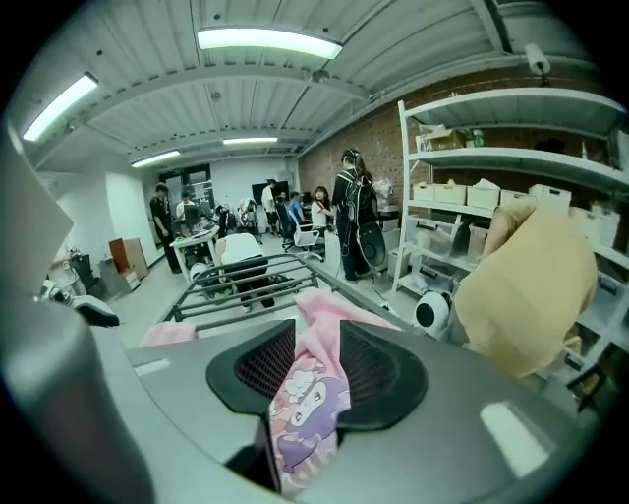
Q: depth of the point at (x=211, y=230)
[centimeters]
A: 188.3cm
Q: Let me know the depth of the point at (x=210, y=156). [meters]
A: 3.375m
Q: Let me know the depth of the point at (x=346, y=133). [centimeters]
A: 251.8cm
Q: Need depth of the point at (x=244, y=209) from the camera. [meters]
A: 3.435m
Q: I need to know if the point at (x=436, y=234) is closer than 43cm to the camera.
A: no
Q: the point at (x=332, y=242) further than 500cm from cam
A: no
